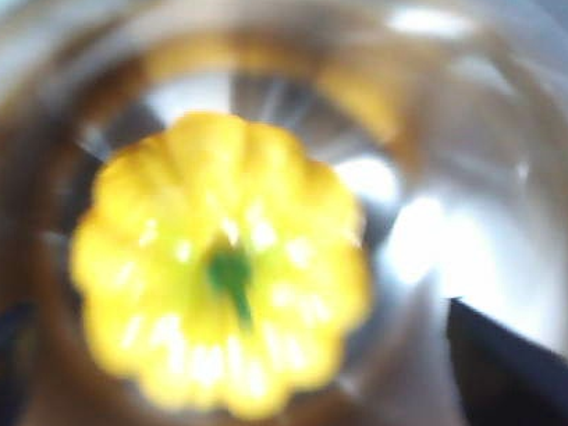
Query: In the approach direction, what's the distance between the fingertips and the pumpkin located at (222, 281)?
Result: 3.0 centimeters
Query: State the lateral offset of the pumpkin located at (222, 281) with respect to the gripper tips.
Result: Left 0.5 centimeters
